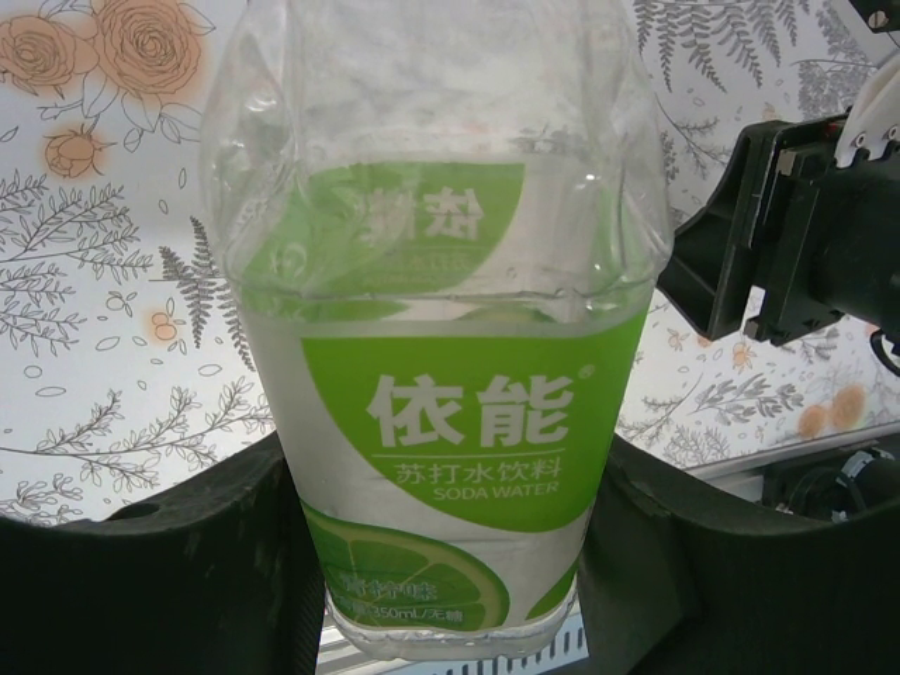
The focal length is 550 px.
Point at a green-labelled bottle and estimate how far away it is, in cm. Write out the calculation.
Position in the image: (443, 422)
Opposite edges: (245, 329), (640, 329)
Apparent size = 640 - 245 = 395 px
Actual size ≈ 5.1 cm
Depth = focal length × actual size / apparent size = 550 × 5.1 / 395 = 7.1 cm
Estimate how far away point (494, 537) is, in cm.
8.7
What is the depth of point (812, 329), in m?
0.26
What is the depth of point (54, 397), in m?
0.25
